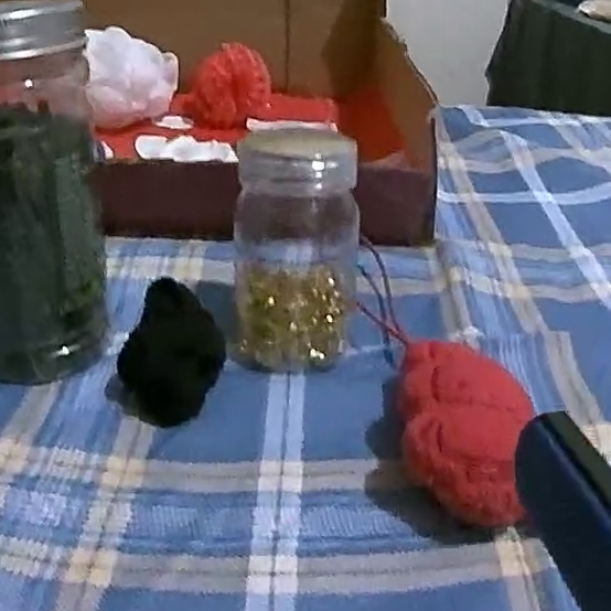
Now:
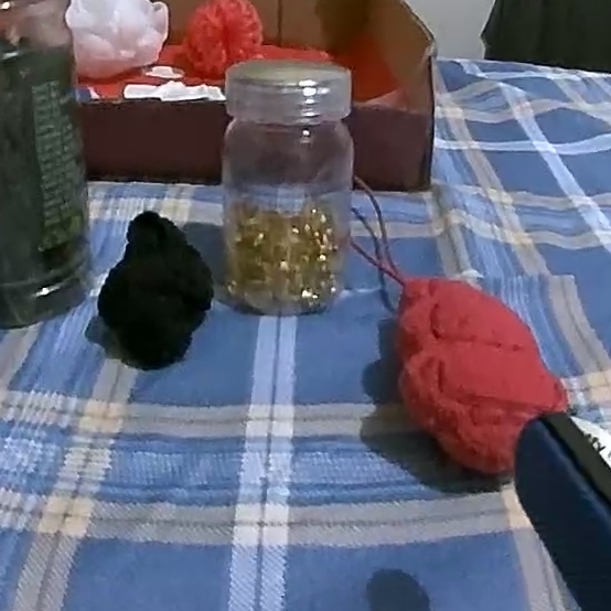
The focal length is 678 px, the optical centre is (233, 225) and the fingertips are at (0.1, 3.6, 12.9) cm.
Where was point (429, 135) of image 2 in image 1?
[432, 191]
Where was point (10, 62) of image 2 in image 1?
[33, 137]
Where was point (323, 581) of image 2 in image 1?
out of view
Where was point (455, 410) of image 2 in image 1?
[452, 469]
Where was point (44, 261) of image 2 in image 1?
[65, 323]
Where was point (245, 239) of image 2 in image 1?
[255, 302]
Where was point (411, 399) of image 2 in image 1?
[412, 459]
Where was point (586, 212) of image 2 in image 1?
[583, 264]
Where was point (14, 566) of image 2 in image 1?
out of view
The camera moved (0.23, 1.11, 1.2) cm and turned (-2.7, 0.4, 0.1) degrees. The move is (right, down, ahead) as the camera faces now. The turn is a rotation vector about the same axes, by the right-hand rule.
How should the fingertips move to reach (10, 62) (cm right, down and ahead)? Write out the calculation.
In image 1: (33, 137)
Lens distortion: too large to triangulate
Depth ~ 18.6 cm
Right of the camera ~ -6.5 cm
Down from the camera ~ -4.8 cm
From the fingertips = (right, down, depth) - fingertips = (-6.5, -4.8, 18.6) - (0.1, 3.6, 12.9) = (-6.6, -8.4, 5.7) cm
Would closing now pinch that exact spot? no
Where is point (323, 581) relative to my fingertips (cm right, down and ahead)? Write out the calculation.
In image 1: out of view, so can't triangulate
Depth ~ 13.5 cm
Right of the camera ~ 2.0 cm
Down from the camera ~ 7.9 cm
From the fingertips = (right, down, depth) - fingertips = (2.0, 7.9, 13.5) - (0.1, 3.6, 12.9) = (1.9, 4.3, 0.6) cm
Would closing now pinch that exact spot? no
